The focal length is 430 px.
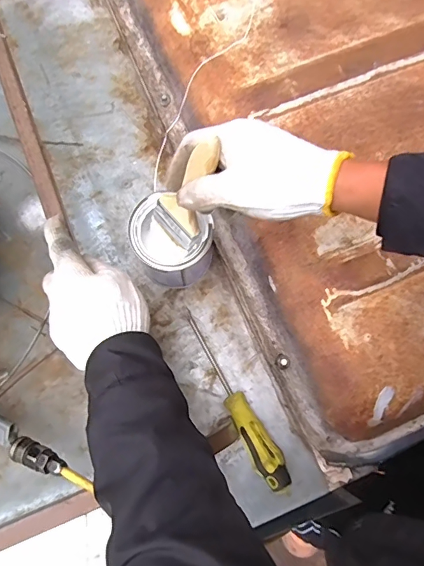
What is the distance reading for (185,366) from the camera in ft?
1.69

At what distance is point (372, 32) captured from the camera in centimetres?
54.8

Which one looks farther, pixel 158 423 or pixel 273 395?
pixel 273 395

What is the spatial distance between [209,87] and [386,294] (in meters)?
0.33

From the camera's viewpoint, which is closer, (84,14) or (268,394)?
(268,394)

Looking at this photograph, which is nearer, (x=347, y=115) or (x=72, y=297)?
(x=72, y=297)

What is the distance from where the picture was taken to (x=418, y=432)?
1.590 feet

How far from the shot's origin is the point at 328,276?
1.567 feet

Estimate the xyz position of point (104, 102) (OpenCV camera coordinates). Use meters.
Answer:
(-0.149, -0.250, 0.597)

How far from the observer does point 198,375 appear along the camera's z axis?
0.51 m

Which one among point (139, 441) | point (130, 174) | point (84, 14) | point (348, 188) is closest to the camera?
point (139, 441)

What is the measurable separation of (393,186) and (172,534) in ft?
0.93

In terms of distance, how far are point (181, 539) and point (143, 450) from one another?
0.205 ft

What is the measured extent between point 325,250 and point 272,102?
190 millimetres

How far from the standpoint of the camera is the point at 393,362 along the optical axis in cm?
46.0

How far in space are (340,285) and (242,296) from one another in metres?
0.12

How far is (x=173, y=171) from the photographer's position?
0.40 m

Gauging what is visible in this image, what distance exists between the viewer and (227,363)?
1.691 ft

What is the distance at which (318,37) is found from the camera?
548mm

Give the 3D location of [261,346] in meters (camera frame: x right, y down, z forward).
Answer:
(0.059, 0.076, 0.513)

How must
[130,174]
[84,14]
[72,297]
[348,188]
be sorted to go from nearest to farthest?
[348,188]
[72,297]
[130,174]
[84,14]

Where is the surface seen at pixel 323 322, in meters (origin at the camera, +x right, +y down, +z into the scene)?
(0.124, 0.043, 0.477)

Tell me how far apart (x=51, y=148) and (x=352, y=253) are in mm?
407
